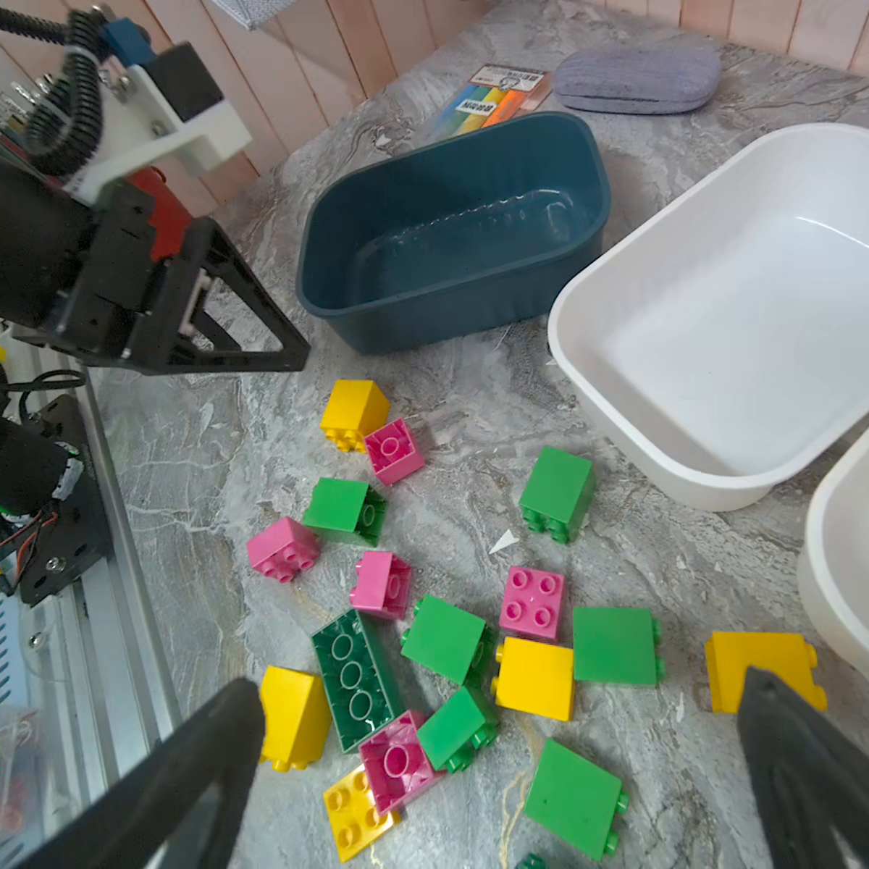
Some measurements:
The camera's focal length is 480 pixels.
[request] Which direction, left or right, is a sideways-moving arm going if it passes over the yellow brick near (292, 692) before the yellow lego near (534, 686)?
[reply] Right
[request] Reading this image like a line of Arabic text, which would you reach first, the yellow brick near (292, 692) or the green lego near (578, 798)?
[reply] The green lego
